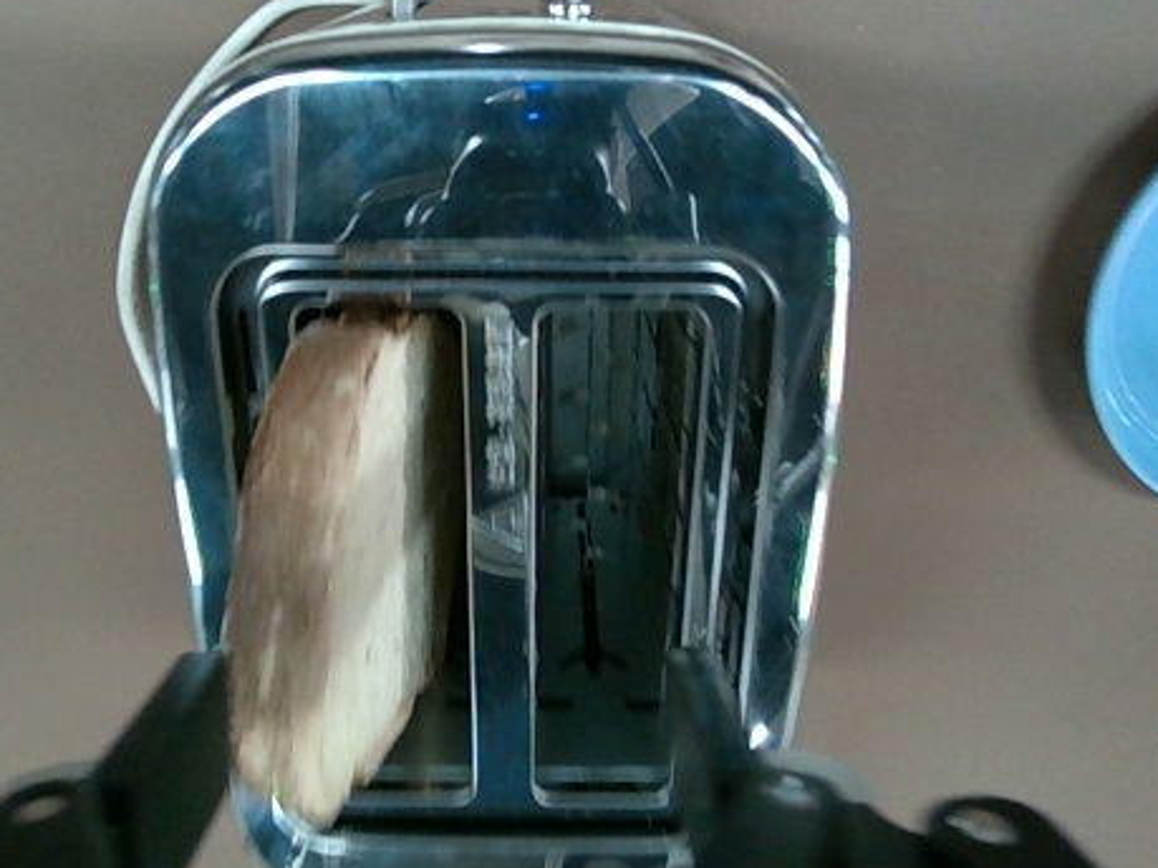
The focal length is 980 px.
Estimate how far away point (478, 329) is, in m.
0.207
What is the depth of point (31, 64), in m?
0.366
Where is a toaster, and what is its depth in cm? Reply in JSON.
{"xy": [558, 170], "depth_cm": 19.3}
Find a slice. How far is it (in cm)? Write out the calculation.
Position in the image: (349, 521)
Edge pixels: (315, 823), (374, 312)
Apparent size = sqrt((374 - 315)^2 + (823 - 312)^2) = 514 px
True size: about 9.8 cm
Depth = focal length * true size / apparent size = 980 * 9.8 / 514 = 18.7 cm
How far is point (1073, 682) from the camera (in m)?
0.462
